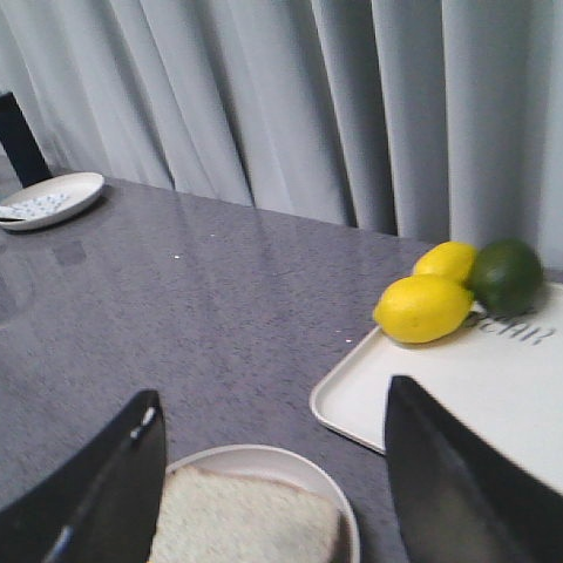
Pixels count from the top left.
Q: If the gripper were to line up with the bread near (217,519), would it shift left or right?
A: Left.
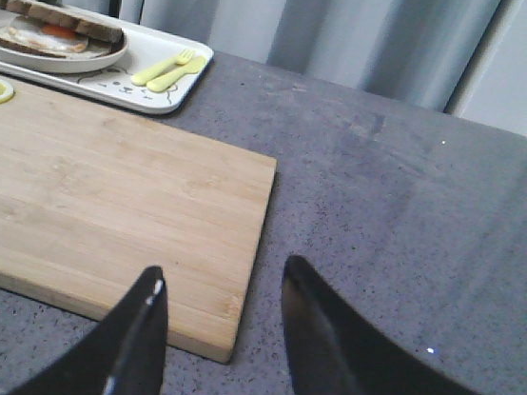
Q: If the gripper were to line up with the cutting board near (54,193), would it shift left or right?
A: Left.
